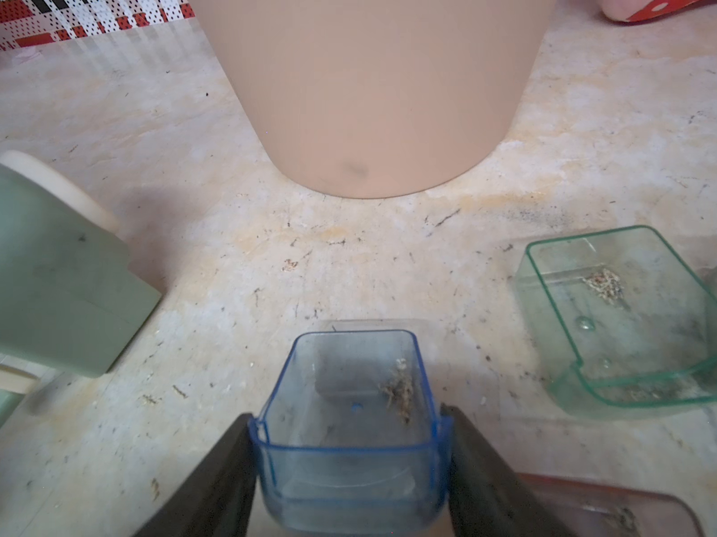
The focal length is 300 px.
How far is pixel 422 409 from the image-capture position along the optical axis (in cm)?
13.0

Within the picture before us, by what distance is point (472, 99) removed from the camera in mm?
147

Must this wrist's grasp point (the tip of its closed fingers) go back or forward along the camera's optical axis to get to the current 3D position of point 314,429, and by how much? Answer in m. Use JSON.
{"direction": "forward", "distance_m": 0.036}

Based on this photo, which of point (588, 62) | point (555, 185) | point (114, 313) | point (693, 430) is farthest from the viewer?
point (588, 62)

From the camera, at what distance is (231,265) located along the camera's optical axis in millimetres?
181

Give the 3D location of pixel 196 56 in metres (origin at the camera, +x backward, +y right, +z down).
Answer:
(-0.330, -0.185, -0.225)

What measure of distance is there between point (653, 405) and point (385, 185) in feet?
0.472

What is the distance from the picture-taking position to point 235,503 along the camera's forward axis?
0.082 m

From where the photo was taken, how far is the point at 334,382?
0.140 m

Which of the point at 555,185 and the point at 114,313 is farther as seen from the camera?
the point at 555,185

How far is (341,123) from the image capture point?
148 millimetres

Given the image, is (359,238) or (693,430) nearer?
(693,430)

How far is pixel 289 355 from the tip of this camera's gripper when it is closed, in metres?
0.057

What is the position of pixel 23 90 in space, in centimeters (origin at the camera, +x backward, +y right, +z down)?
(-35.6, -42.1, -20.8)

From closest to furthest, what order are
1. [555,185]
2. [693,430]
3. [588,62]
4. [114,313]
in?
[693,430]
[114,313]
[555,185]
[588,62]

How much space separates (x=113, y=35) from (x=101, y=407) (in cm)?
49.6

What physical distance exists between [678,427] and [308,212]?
19.1 cm

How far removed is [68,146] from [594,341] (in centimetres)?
43.2

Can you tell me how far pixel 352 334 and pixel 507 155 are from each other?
0.144 metres

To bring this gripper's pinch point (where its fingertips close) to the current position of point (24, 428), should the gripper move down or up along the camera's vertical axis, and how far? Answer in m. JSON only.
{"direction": "down", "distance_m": 0.028}

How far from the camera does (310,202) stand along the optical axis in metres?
0.198

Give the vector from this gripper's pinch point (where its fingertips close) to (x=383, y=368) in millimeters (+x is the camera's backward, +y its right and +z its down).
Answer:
(-45, 15, -6)

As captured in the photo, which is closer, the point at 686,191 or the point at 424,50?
the point at 424,50

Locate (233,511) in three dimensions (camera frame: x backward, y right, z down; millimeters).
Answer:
(-80, -34, 61)

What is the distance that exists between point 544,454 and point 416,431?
0.047 m

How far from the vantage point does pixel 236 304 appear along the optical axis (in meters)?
0.168

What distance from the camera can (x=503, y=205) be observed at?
0.579 ft
